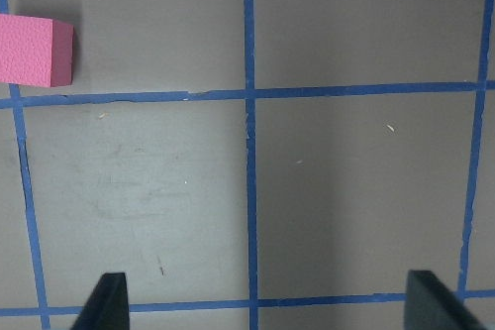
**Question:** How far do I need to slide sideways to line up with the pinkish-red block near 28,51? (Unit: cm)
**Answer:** 19.8 centimetres left

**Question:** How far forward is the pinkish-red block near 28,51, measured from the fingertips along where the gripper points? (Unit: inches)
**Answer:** Approx. 10.5 inches

